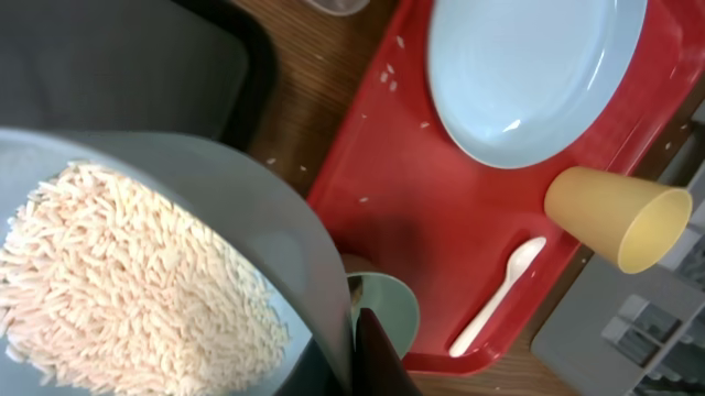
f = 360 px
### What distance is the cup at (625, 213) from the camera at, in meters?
0.264m

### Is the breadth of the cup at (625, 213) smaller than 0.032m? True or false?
false

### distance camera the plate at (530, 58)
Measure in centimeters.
26.6cm

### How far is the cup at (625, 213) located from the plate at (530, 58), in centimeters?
13.6cm

